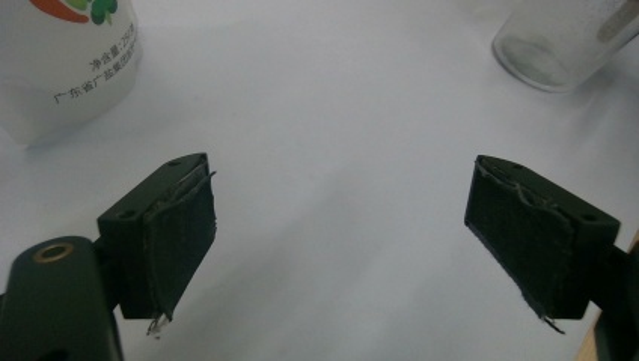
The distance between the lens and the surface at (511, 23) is 26.1 centimeters.
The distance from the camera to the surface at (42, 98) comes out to 14.1 centimeters.
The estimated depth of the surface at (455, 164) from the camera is 20.4 centimeters.
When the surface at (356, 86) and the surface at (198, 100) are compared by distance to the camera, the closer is the surface at (198, 100).
